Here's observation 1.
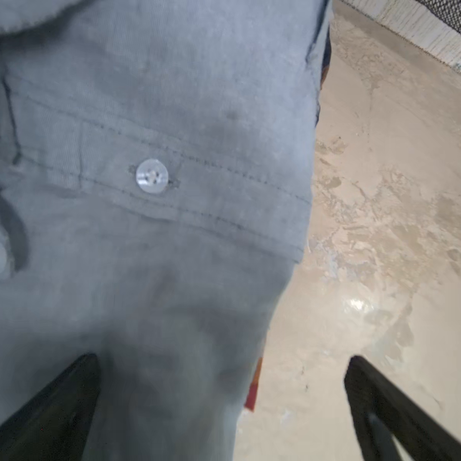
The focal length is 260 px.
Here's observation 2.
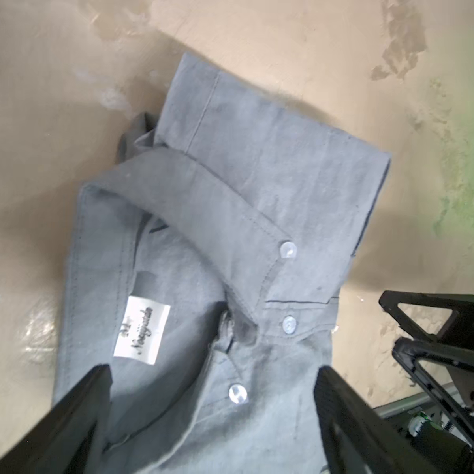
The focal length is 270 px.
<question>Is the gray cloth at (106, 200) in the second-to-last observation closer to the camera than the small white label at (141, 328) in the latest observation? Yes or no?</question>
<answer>yes</answer>
